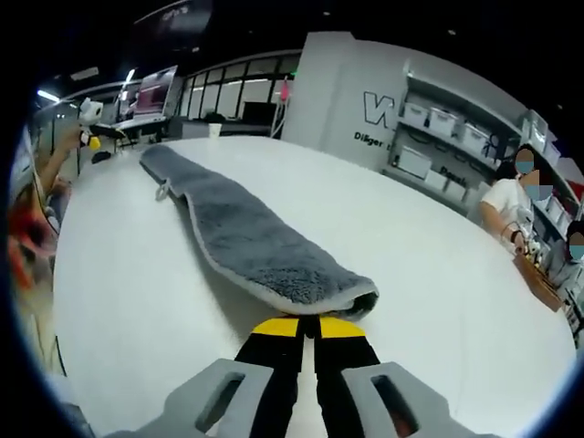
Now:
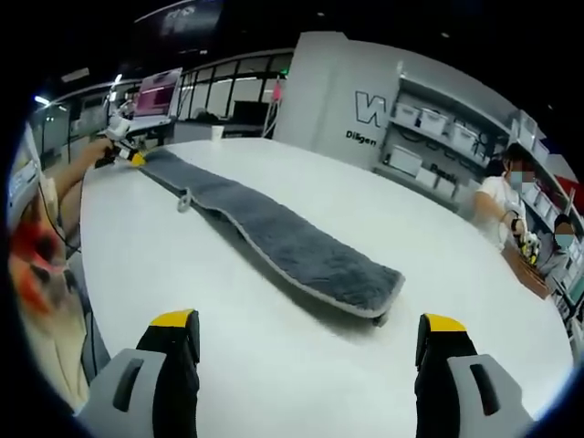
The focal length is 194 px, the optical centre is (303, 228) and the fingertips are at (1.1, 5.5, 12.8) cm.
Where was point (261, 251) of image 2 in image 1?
[200, 236]
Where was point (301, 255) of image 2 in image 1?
[238, 241]
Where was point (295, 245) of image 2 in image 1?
[242, 234]
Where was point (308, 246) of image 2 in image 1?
[257, 237]
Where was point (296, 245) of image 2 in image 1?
[243, 234]
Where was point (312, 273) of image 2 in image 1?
[241, 260]
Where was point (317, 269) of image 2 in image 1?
[249, 257]
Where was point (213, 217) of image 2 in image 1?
[183, 206]
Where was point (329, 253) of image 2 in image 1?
[279, 245]
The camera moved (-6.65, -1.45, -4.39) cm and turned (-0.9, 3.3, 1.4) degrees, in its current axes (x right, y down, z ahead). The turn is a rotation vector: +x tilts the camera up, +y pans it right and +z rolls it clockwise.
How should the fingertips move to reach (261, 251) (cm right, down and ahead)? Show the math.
In image 1: (200, 236)
Lens distortion: too large to triangulate
Estimated depth ~ 23.5 cm
Right of the camera ~ -5.2 cm
Down from the camera ~ 2.9 cm
Offset = (right, down, depth) - fingertips = (-5.2, 2.9, 23.5) - (1.1, 5.5, 12.8) = (-6.3, -2.6, 10.7) cm
Would closing now pinch that exact spot? no
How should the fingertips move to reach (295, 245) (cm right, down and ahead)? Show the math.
In image 1: (242, 234)
Lens distortion: small
With the camera's turn undone = (242, 234) rotated by (0.9, -3.3, -1.4) degrees = (230, 233)
Parallax in x = 230 - 295 = -65 px
Pixels from centre = 230 - 303 = -73 px
Depth = (focal length * move right - pixels from centre * move ahead) / parallax = (194 * (-6.65) - (-73) * (-4.39)) / (-65) = (-1290.1 - 320.47) / (-65) = -1610.57 / (-65) = 24.8 cm
Right of the camera = (x - centre x) * depth / focal length = (295 - 303) * 24.8 / 194 = -1.0 cm
Down from the camera = (y - centre y) * depth / focal length = (245 - 228) * 24.8 / 194 = 2.2 cm
Offset = (right, down, depth) - fingertips = (-1.0, 2.2, 24.8) - (1.1, 5.5, 12.8) = (-2.1, -3.3, 12.0) cm
Would closing now pinch that exact spot? no
